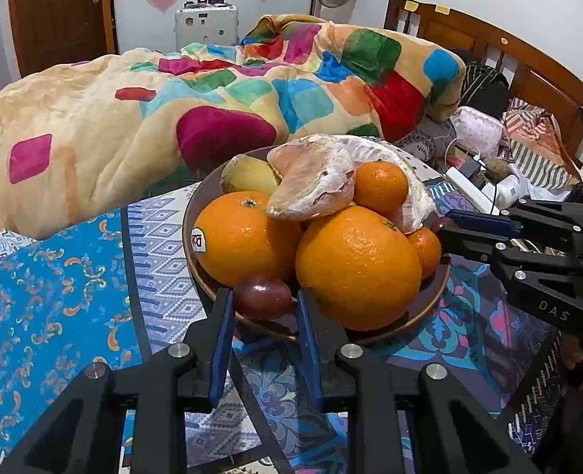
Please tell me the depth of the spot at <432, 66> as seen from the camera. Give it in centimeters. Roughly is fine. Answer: Looks like 49 cm.
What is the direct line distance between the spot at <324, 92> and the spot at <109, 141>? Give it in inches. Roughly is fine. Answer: The distance is about 16 in.
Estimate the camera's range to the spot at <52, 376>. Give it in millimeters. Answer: The spot at <52, 376> sits about 111 mm away.
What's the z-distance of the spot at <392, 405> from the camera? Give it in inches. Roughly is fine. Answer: Approximately 2 in.
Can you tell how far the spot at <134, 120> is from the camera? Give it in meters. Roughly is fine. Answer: 0.38 m or so.
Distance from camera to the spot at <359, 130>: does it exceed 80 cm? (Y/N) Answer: N
